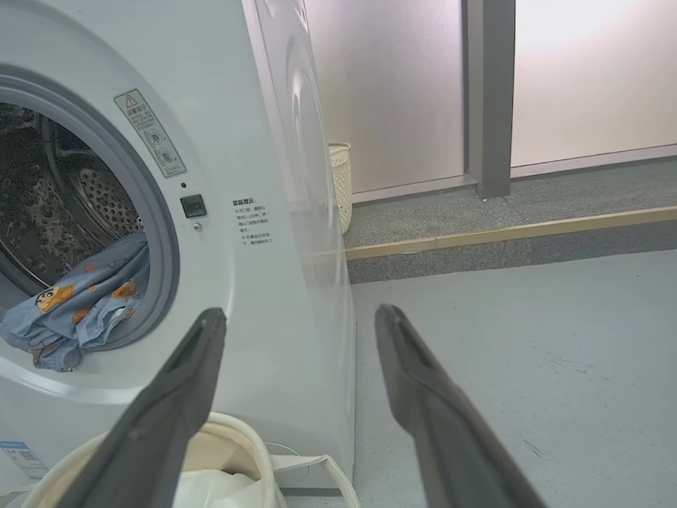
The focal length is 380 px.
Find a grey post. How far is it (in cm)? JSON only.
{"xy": [489, 87], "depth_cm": 105.4}
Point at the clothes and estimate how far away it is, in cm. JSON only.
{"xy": [77, 311], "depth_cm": 49.1}
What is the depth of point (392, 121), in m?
1.23
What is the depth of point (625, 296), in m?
0.85
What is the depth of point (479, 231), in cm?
102.6
